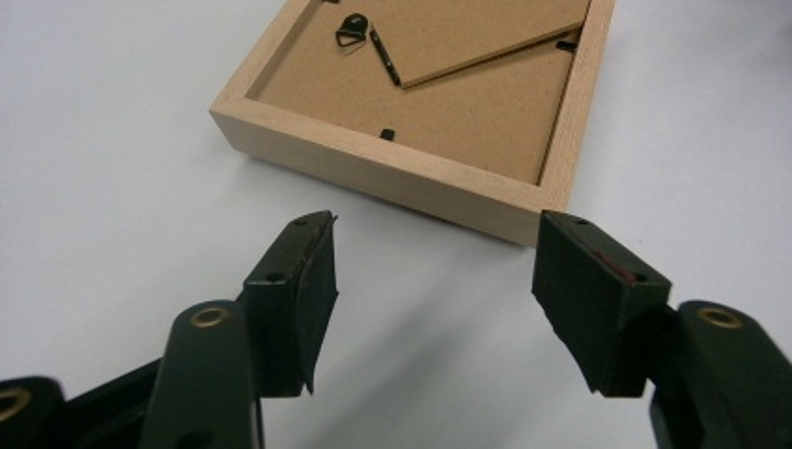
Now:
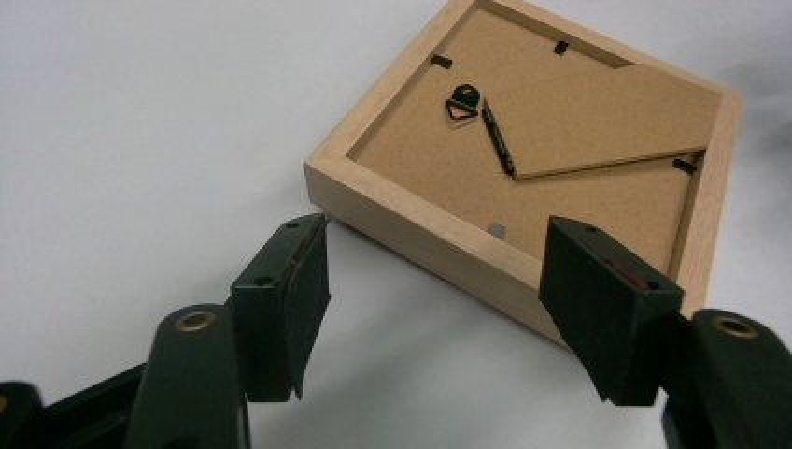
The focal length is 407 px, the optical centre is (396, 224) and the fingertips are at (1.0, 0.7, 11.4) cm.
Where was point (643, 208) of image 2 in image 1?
[526, 91]
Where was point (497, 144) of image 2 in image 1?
[385, 61]
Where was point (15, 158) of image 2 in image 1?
out of view
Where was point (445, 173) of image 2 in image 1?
[339, 95]
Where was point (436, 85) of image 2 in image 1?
[326, 20]
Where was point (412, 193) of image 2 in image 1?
[309, 117]
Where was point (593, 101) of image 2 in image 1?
[471, 3]
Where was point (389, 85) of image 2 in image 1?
[279, 28]
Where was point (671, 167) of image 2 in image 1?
[554, 49]
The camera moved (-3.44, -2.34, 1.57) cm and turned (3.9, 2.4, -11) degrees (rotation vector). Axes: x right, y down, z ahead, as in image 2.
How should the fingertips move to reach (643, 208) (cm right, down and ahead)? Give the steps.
Same point in image 1: (526, 91)
Lens distortion: small
Corrected for the turn = (526, 91) rotated by (-3.9, -2.4, 11) degrees = (525, 147)
Disparity in x = 525 - 643 = -118 px
Pixels from centre = 525 - 396 = 129 px
Depth = (focal length * move right - pixels from centre * move ahead) / disparity = (407 * (-3.44) - 129 * 1.57) / (-118) = (-1400.08 - 202.53) / (-118) = -1602.61 / (-118) = 13.6 cm
Right of the camera = (x - centre x) * depth / focal length = (643 - 396) * 13.6 / 407 = 8.3 cm
Down from the camera = (y - centre y) * depth / focal length = (208 - 224) * 13.6 / 407 = -0.5 cm
From the fingertips = (right, down, depth) - fingertips = (8.3, -0.5, 13.6) - (1.0, 0.7, 11.4) = (7.3, -1.2, 2.2) cm
Would closing now pinch that exact spot? no
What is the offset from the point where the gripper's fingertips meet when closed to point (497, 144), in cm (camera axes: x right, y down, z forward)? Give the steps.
Same point in image 1: (385, 61)
Lens distortion: small
Corrected for the turn = (385, 61) rotated by (-3.9, -2.4, 11) degrees = (396, 91)
Disparity in x = 396 - 497 = -101 px
Pixels from centre = 396 - 396 = 0 px
Depth = (focal length * move right - pixels from centre * move ahead) / disparity = (407 * (-3.44) - 0 * 1.57) / (-101) = (-1400.08 - 0) / (-101) = -1400.08 / (-101) = 13.9 cm
Right of the camera = (x - centre x) * depth / focal length = (497 - 396) * 13.9 / 407 = 3.4 cm
Down from the camera = (y - centre y) * depth / focal length = (144 - 224) * 13.9 / 407 = -2.7 cm
From the fingertips = (right, down, depth) - fingertips = (3.4, -2.7, 13.9) - (1.0, 0.7, 11.4) = (2.4, -3.4, 2.5) cm
Would closing now pinch that exact spot? no
